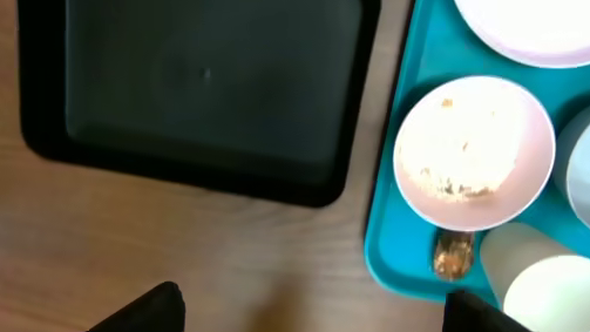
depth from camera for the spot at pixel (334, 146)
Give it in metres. About 0.337 meters.
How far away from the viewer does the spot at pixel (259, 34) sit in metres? About 0.319 meters.
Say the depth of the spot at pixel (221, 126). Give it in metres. About 0.343 meters.
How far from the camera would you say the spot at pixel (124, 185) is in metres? About 0.370 meters.
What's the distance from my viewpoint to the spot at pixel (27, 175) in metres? About 0.378 meters.
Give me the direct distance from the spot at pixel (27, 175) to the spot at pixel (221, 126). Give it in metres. About 0.200 meters.
